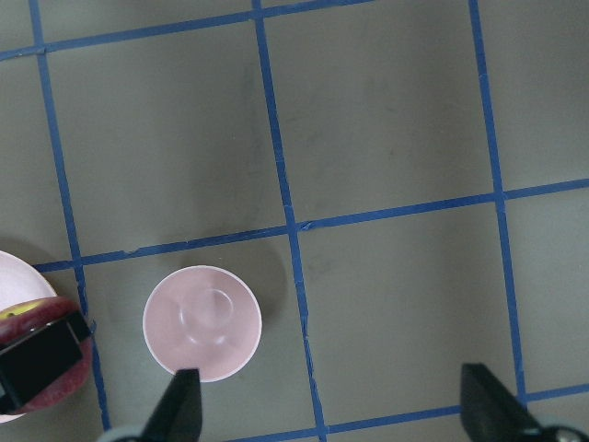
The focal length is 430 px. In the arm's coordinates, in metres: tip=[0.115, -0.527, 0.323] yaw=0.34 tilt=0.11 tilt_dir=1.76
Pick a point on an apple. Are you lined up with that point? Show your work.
Apple: at (23, 317)
Going straight down, the gripper lands at: (305, 274)
Error right in the picture: about -0.218 m
Error up in the picture: about -0.010 m
Picture right, in the arm's axes = (cos(yaw), sin(yaw)) = (cos(0.34), sin(0.34)) = (0.943, 0.333)
Picture up, in the arm's axes = (-sin(yaw), cos(yaw)) = (-0.333, 0.943)
Move = error right * picture right + error up * picture up = -0.218 * (0.943, 0.333) + (-0.010) * (-0.333, 0.943) = (-0.202, -0.082) m
New position = tip + move = (0.115, -0.527) + (-0.202, -0.082) = (-0.087, -0.609) m
Length of the move = sqrt((-0.202)^2 + (-0.082)^2) = 0.218 m
Lined up (within 0.02 m)? 0.218 >= 0.02, so no
